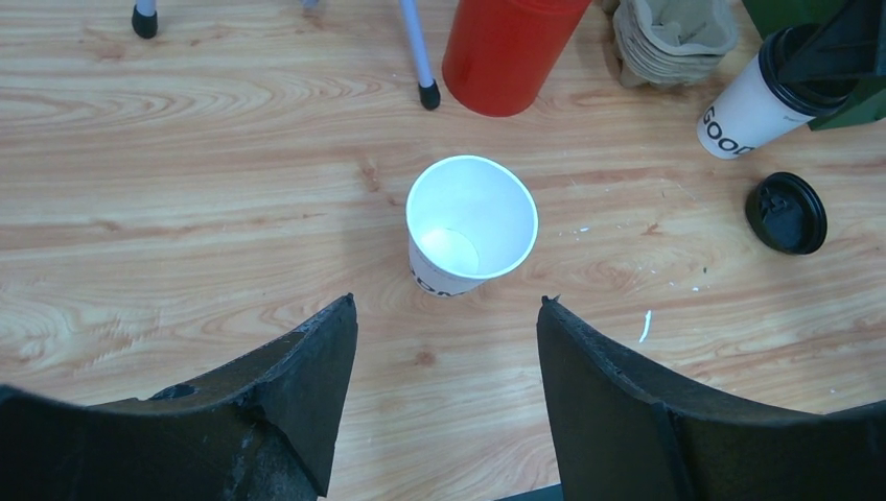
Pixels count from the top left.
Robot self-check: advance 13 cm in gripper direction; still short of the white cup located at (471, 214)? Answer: Yes.
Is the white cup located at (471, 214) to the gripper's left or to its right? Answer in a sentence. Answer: To center on the white cup located at (471, 214), the arm must translate right.
